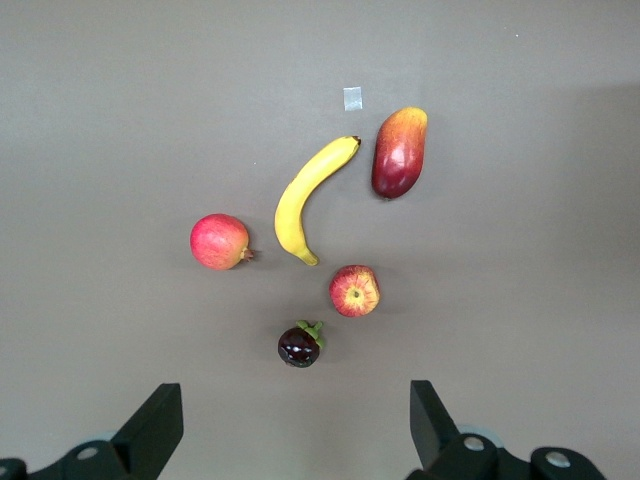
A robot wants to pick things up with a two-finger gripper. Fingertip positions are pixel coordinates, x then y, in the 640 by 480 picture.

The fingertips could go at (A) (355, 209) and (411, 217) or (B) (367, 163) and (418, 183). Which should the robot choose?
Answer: B

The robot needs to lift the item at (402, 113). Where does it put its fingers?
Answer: [[367, 149], [429, 157]]

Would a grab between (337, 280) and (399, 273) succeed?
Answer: No

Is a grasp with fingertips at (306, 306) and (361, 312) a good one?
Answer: No

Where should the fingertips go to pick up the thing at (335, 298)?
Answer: [[323, 291], [384, 284]]

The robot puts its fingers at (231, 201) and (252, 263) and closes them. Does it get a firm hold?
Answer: No

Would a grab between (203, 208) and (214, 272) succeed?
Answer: Yes

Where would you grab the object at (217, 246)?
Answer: [[201, 212], [237, 268]]

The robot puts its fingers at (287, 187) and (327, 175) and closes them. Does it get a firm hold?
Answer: No

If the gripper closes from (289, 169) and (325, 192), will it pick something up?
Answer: Yes

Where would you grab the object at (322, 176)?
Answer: [[280, 184], [318, 197]]

